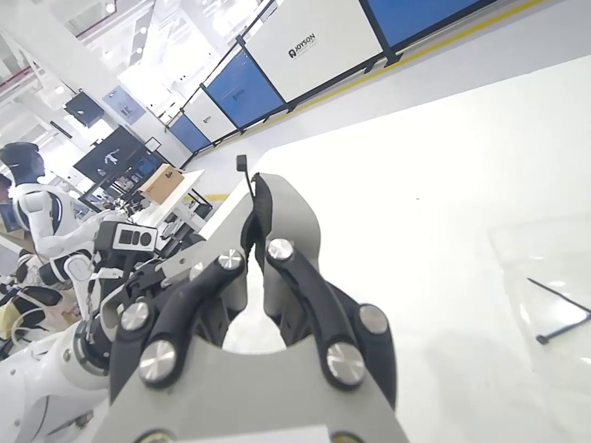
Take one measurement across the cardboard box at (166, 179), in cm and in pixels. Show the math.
True size ≈ 27.7 cm
Edge pixels: (148, 198), (177, 169)
Size in the image = √((177 - 148)² + (198 - 169)²) = 41 px
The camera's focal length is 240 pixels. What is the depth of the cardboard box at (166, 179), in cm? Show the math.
Depth = focal length × true size / size in the image = 240 × 27.7 / 41 = 162.1 cm
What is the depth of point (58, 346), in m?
0.237
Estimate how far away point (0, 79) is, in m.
3.717
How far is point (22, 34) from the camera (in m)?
2.680
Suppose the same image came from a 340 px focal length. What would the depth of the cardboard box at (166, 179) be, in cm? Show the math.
Depth = focal length × true size / size in the image = 340 × 27.7 / 41 = 229.7 cm
